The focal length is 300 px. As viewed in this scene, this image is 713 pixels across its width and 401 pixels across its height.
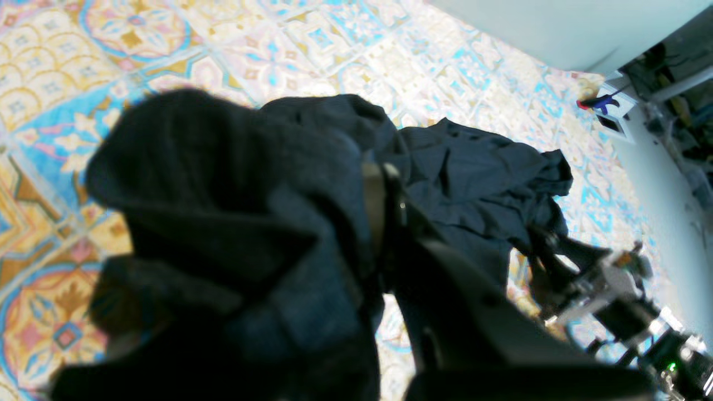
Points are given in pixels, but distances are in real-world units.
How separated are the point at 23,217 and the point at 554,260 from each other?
0.51 meters

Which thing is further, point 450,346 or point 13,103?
point 13,103

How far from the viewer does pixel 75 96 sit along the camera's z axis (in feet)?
0.76

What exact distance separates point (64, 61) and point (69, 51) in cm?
1.1

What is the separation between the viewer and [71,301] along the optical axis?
7.28 inches

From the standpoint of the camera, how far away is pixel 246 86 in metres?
0.31

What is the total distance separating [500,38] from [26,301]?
2.627 ft

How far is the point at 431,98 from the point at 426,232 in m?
0.41

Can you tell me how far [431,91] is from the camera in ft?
1.53

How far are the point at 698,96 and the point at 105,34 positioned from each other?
214.3cm

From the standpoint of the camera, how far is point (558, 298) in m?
0.37

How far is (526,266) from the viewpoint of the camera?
0.41m

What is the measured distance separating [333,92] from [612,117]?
891 millimetres

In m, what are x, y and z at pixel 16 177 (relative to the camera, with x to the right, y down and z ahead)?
(-0.228, -0.017, 0.196)

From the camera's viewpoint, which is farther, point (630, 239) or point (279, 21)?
point (630, 239)

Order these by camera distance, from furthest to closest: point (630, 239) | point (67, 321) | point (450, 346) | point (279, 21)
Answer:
point (630, 239)
point (279, 21)
point (67, 321)
point (450, 346)

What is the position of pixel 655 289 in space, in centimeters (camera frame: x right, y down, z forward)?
(56.2, 16.4, 57.0)

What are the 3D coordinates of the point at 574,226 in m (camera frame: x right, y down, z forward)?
(0.365, 0.041, 0.518)

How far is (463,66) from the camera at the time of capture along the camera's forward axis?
1.785ft

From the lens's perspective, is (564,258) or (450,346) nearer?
(450,346)

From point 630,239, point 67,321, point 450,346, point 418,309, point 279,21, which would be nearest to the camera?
point 450,346

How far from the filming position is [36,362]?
16.8 centimetres

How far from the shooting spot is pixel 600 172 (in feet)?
2.16
